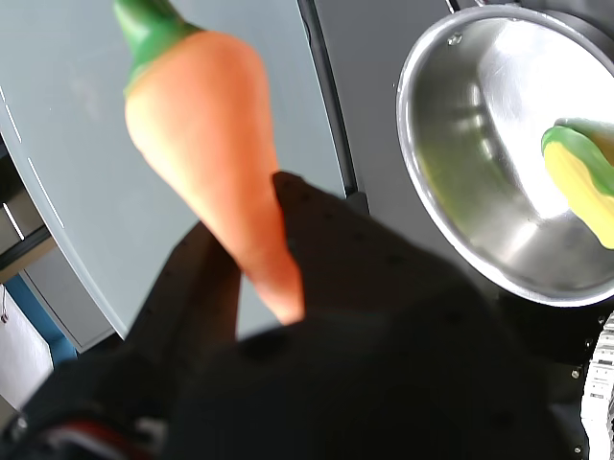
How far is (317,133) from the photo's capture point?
0.533m

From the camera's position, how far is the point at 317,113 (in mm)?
522

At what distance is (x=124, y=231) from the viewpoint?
472mm

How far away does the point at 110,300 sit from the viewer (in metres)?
0.499

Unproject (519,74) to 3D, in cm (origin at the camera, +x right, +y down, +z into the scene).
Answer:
(18.1, -12.9, 27.4)

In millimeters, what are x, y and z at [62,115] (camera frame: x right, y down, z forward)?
(-261, -131, 383)

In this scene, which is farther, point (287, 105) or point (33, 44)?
point (287, 105)

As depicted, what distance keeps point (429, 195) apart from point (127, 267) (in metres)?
0.372

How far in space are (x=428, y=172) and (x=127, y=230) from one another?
351 mm

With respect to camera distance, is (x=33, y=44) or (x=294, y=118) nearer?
(x=33, y=44)

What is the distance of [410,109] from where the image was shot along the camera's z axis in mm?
295

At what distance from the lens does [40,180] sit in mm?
399

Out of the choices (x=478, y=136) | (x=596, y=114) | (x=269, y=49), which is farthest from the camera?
(x=269, y=49)

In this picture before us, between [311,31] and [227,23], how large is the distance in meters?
0.109

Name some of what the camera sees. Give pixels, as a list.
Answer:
- carrot (206, 154)

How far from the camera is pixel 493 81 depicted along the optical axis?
0.297 m

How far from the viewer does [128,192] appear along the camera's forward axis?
45.5 centimetres

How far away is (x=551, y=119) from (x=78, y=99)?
466 mm
